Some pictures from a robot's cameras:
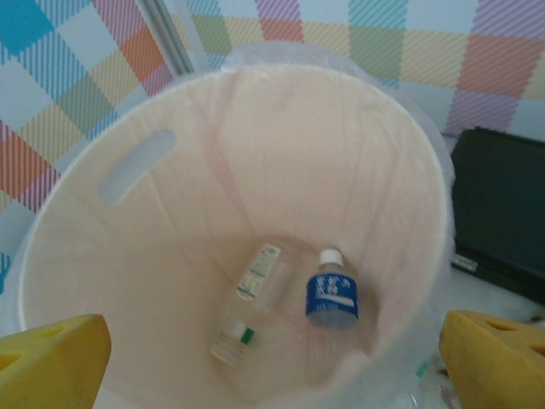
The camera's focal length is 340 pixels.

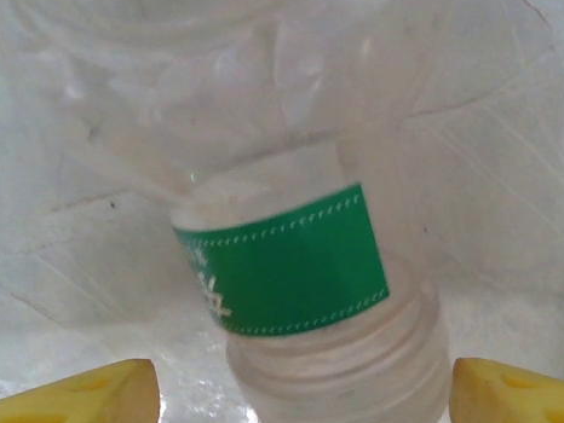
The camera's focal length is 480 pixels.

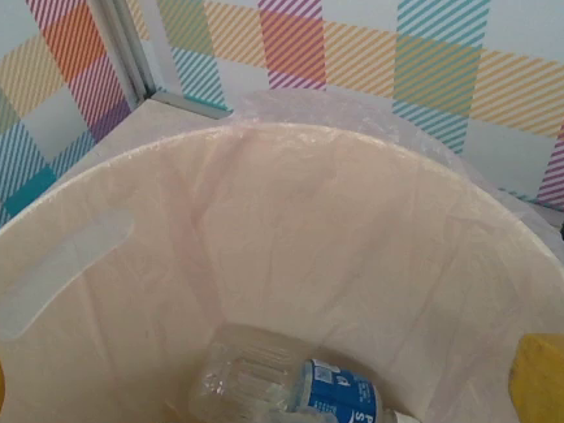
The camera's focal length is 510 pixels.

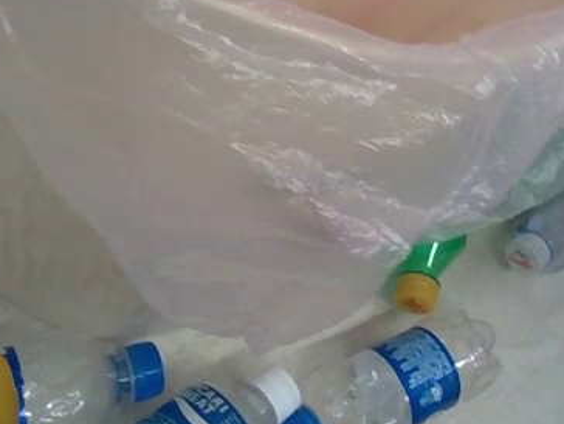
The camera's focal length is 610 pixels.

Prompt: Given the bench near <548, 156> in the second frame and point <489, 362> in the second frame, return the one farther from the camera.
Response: Seen from the camera, of the bench near <548, 156> in the second frame and point <489, 362> in the second frame the further one is the bench near <548, 156> in the second frame.

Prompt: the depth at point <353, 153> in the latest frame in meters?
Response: By my estimate, point <353, 153> in the latest frame is 0.130 meters from the camera.

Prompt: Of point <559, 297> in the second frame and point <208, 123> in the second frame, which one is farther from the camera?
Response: In terms of distance to the camera, between point <208, 123> in the second frame and point <559, 297> in the second frame the larger belongs to point <559, 297> in the second frame.

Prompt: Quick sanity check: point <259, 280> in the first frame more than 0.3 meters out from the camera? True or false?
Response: true

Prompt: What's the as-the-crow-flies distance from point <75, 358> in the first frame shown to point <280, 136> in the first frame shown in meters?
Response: The distance of point <75, 358> in the first frame shown from point <280, 136> in the first frame shown is about 0.274 meters.

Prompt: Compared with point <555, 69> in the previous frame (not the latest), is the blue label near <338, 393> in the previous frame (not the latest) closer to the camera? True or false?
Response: true

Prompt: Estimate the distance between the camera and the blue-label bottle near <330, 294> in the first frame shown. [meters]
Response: The estimated depth of the blue-label bottle near <330, 294> in the first frame shown from the camera is 0.388 meters.

